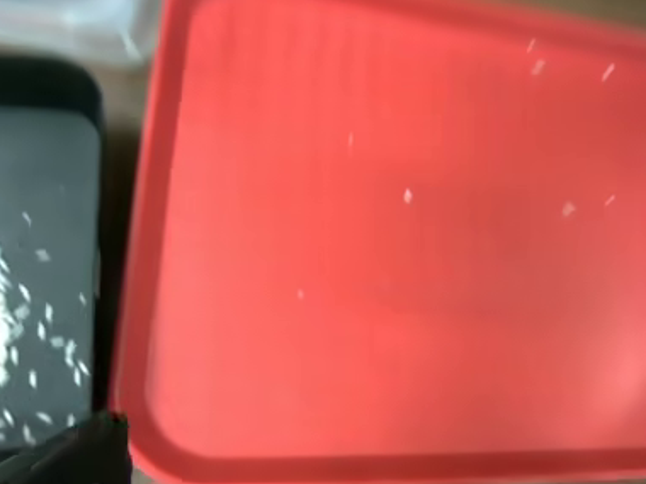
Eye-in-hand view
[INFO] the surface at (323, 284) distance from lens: 0.300 m
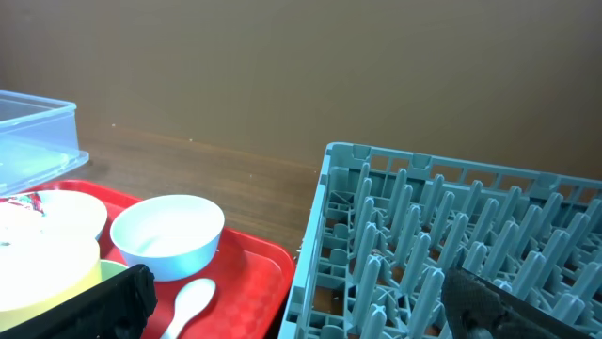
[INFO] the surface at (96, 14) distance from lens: 0.653 m
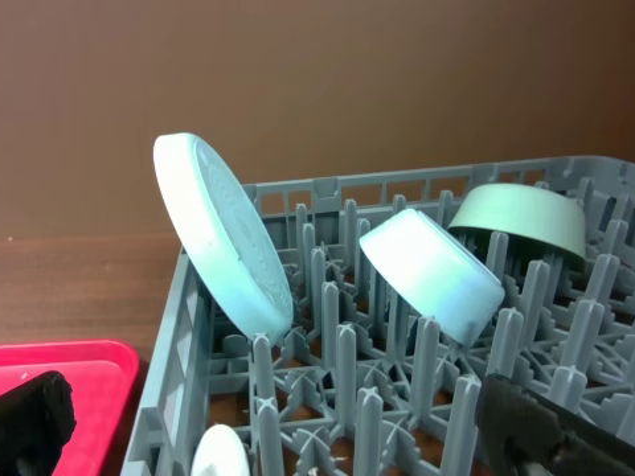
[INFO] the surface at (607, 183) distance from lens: 0.534 m
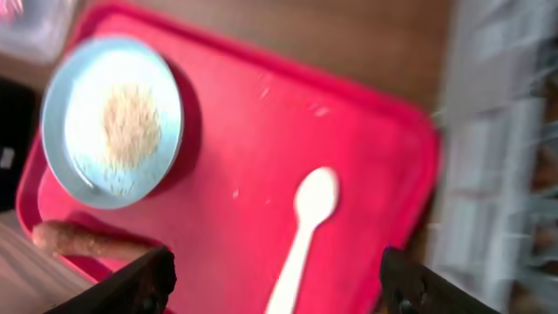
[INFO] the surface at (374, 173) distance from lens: 0.252 m
